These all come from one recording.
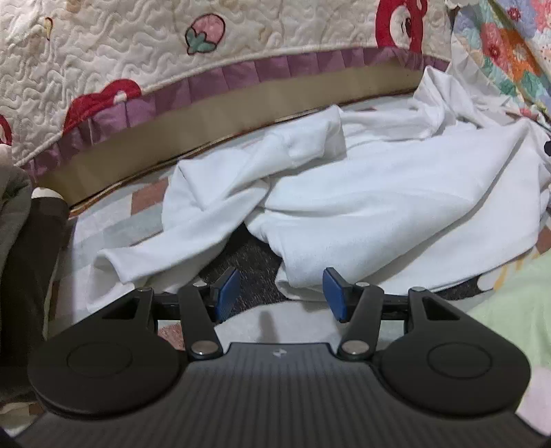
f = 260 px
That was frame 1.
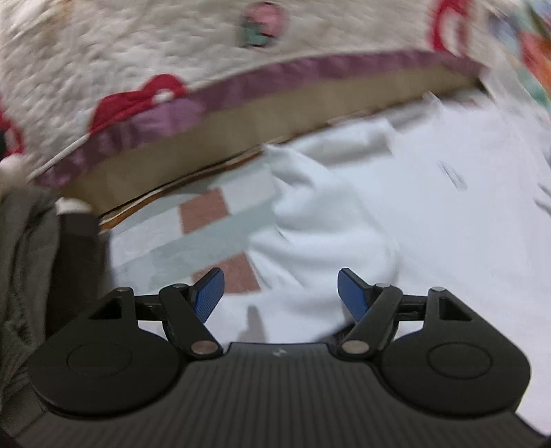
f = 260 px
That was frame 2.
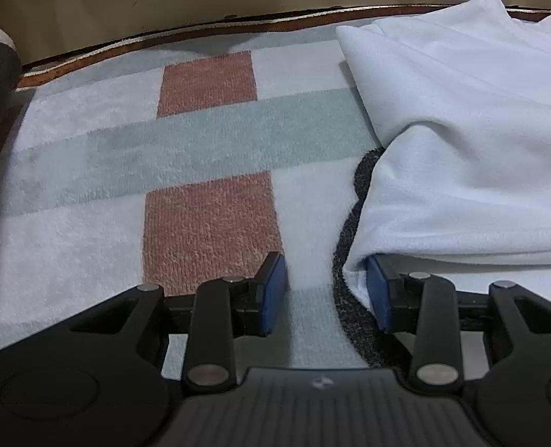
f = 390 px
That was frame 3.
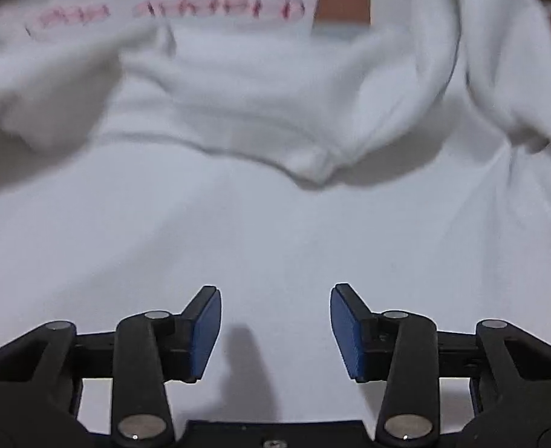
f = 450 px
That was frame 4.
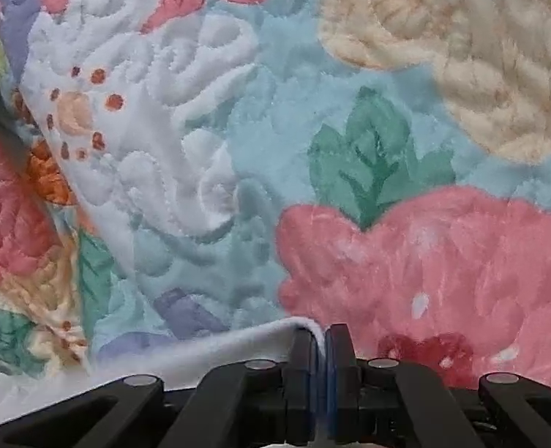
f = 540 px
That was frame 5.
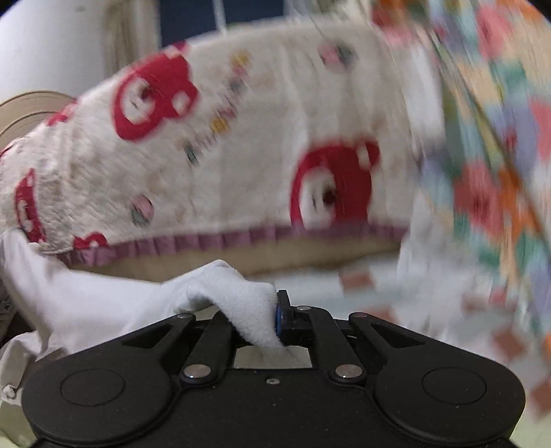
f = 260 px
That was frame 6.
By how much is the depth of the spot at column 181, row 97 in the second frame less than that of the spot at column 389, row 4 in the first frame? 97 mm
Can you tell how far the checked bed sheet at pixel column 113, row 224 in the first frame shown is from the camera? 327 mm
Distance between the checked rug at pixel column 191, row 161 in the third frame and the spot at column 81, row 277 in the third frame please 90 mm
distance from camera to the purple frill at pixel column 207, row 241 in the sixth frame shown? 559 mm
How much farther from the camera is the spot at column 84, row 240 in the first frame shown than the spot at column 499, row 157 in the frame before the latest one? 125 mm
